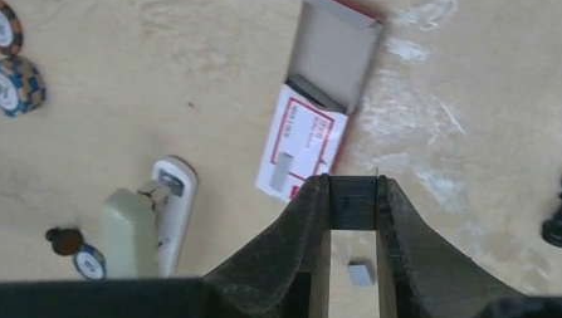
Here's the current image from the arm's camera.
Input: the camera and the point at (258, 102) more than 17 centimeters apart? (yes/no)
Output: Yes
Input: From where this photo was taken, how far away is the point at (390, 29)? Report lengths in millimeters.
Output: About 246 millimeters
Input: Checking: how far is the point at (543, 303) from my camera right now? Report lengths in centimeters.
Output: About 3.2 centimeters
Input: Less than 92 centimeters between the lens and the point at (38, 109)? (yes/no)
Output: Yes
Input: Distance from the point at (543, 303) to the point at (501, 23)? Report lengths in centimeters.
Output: About 21.2 centimeters
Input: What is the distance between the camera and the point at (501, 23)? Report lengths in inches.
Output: About 8.6 inches
